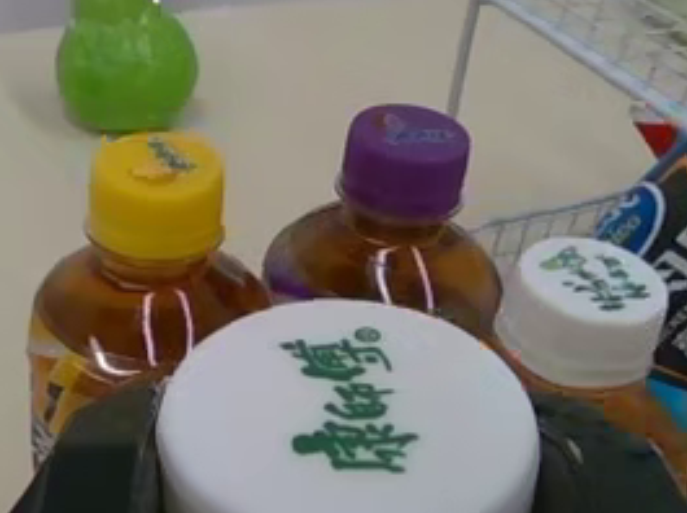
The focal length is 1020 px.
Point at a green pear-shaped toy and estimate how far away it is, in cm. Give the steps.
Pixel: (123, 50)
Endpoints: (60, 44), (193, 44)
Size in the image = 193 − 60 = 133 px
Physical size ≈ 6.8 cm
Distance from the camera = focal length × physical size ÷ size in the image = 1020 × 6.8 ÷ 133 = 52.2 cm
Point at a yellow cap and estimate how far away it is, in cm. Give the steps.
Pixel: (159, 185)
Endpoints: (89, 196), (221, 196)
Size in the image = 221 − 89 = 132 px
Physical size ≈ 2.8 cm
Distance from the camera = focal length × physical size ÷ size in the image = 1020 × 2.8 ÷ 132 = 21.6 cm
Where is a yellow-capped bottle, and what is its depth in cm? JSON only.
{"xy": [130, 301], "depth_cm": 22.6}
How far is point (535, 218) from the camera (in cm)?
38.9
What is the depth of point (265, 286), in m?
0.26
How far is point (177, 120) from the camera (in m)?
0.56
